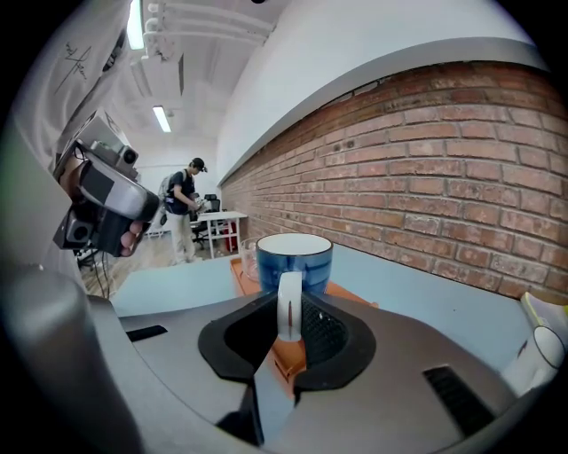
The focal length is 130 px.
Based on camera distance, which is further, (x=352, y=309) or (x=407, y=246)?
(x=407, y=246)

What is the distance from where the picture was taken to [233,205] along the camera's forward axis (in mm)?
2362

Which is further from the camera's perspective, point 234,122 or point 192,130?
point 192,130

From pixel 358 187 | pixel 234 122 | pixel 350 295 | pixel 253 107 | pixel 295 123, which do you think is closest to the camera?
pixel 350 295

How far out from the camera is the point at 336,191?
0.565 metres

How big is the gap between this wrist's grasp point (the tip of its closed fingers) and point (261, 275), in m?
0.029

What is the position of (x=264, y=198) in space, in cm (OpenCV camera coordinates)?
(-23.8, -26.0, 120.8)

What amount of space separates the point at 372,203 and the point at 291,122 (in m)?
0.640

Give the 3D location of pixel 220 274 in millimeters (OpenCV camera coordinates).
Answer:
(-199, 138, 349)

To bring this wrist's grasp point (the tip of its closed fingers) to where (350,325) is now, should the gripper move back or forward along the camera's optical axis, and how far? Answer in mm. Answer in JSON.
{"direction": "back", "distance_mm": 50}

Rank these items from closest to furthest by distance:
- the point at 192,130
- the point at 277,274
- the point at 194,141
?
the point at 277,274 < the point at 192,130 < the point at 194,141

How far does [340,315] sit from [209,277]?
376 millimetres

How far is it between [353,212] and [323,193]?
0.183 meters

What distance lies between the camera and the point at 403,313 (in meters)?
0.188

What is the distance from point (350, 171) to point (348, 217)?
190mm

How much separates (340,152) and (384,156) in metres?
0.196

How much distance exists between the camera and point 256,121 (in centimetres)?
90.1

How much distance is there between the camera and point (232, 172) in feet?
6.888

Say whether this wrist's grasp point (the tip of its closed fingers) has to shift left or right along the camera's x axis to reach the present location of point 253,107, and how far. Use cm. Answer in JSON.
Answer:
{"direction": "left", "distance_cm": 32.1}

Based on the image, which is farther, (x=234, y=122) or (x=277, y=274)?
(x=234, y=122)

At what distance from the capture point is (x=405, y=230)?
354mm

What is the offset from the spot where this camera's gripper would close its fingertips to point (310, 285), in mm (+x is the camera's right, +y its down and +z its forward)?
(25, -1, 5)

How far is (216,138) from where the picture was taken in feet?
11.952

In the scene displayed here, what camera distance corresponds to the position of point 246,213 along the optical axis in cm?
171.3

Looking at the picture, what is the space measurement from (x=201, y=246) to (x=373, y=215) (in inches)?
119.33

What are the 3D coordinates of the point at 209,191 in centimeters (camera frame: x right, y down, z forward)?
(-255.6, -112.9, 385.3)

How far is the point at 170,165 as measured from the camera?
122.70 inches
